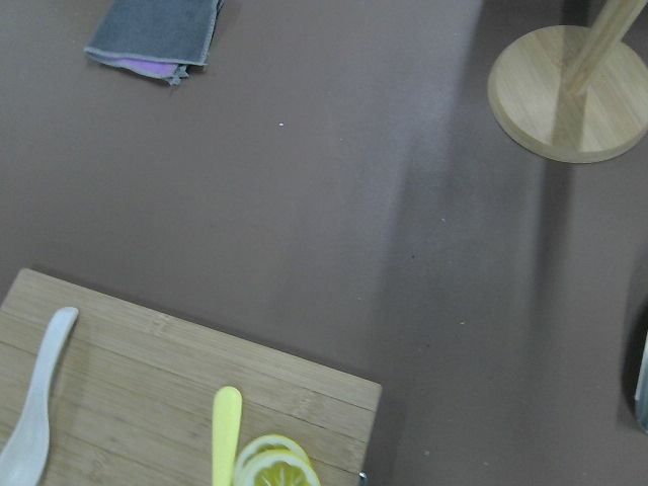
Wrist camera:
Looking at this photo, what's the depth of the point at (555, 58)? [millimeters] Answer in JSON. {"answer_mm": 447}
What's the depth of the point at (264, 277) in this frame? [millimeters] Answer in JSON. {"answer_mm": 409}
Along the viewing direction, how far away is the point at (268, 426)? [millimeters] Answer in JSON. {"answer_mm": 349}
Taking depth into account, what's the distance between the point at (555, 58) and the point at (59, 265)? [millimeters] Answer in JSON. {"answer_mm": 505}
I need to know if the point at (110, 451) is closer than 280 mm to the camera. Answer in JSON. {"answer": false}
